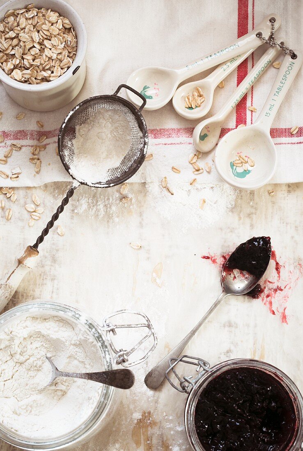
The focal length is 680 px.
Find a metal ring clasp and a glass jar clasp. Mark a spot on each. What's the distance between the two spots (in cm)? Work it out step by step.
Metal ring clasp: at (189, 379), depth ~ 51.4 cm
Glass jar clasp: at (127, 353), depth ~ 49.2 cm
Gap in the image plane ~ 5.2 cm
Depth gap = 51.4 - 49.2 = 2.2 cm
Total distance = sqrt(gap in the image plane**2 + depth gap**2) = sqrt(5.2**2 + 2.2**2) = 5.6 cm
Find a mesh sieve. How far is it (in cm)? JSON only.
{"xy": [113, 172], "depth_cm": 53.9}
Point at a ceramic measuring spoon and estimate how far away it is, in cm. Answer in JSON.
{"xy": [170, 79], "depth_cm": 55.2}
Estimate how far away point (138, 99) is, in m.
0.552
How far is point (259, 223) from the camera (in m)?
0.557
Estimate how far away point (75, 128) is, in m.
0.540
